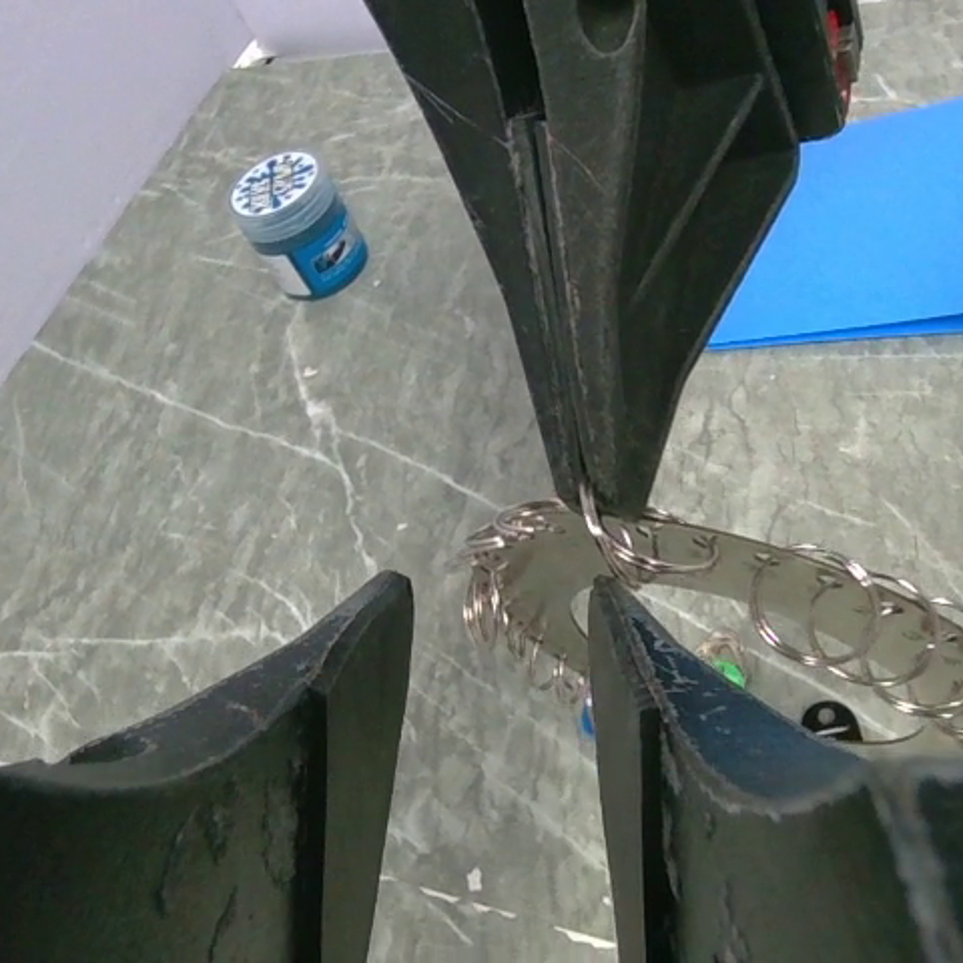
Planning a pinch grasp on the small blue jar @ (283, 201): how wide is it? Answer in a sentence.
I'd put it at 0.060 meters.
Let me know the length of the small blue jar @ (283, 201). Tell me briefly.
Approximately 0.091 meters.
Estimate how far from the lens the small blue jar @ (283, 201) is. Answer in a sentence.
I'd say 0.518 meters.
